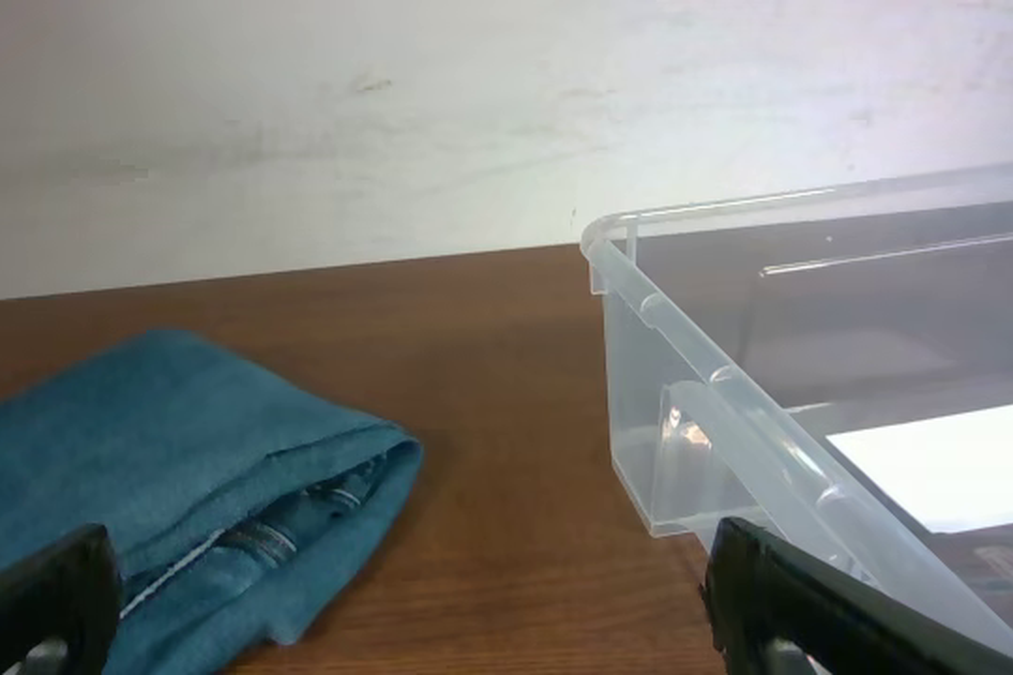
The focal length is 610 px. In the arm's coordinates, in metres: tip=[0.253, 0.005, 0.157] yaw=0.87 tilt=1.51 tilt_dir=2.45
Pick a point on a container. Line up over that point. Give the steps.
Container: pixel (811, 321)
Spot straight below the gripper: below the picture
Error right in the picture ~ 0.210 m
Error up in the picture ~ 0.235 m
Picture right, in the arm's axes = (cos(yaw), sin(yaw)) = (cos(0.87), sin(0.87)) = (0.645, 0.764)
Picture up, in the arm's axes = (-sin(yaw), cos(yaw)) = (-0.764, 0.645)
Move = error right * picture right + error up * picture up = 0.210 * (0.645, 0.764) + 0.235 * (-0.764, 0.645) = (-0.044, 0.312) m
Goal = tip + move = (0.253, 0.005) + (-0.044, 0.312) = (0.209, 0.317) m
Length of the move = sqrt((-0.044)**2 + 0.312**2) = 0.315 m
Lined up before moving (within 0.02 m)? 0.315 >= 0.02, so no
